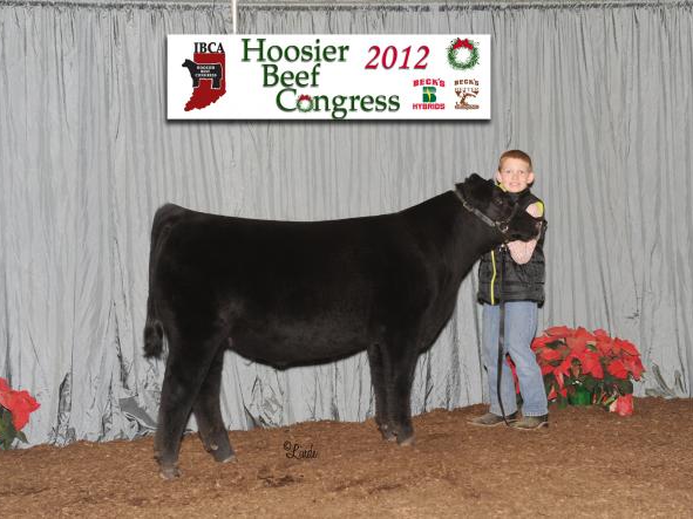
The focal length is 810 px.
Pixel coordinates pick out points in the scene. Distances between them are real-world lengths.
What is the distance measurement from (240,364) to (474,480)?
2200mm

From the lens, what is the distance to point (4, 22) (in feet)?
17.2

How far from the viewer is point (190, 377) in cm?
386

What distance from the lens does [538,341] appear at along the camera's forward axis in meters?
5.51

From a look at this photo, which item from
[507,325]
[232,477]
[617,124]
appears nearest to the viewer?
[232,477]

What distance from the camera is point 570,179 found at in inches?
227

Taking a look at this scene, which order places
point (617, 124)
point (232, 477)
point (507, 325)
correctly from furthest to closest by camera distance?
1. point (617, 124)
2. point (507, 325)
3. point (232, 477)

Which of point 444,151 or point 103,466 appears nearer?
point 103,466

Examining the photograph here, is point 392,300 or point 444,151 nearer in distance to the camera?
point 392,300

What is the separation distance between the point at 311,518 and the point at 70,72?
347 centimetres

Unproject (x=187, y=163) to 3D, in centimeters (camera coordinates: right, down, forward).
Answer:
(-107, -65, 545)

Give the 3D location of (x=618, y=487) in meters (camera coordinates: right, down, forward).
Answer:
(1.20, 1.01, 3.58)

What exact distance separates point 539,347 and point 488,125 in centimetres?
158

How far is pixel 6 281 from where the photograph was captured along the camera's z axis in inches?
207

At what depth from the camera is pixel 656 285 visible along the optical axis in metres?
5.86

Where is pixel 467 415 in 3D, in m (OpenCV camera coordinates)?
(0.81, 1.05, 5.44)

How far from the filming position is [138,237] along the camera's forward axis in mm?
5370

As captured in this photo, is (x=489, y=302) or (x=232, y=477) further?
(x=489, y=302)

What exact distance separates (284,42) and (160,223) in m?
1.91

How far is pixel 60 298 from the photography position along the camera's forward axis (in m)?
5.28

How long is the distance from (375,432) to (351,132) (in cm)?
203

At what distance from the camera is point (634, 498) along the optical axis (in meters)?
3.44

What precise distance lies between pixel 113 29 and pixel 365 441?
3.12m
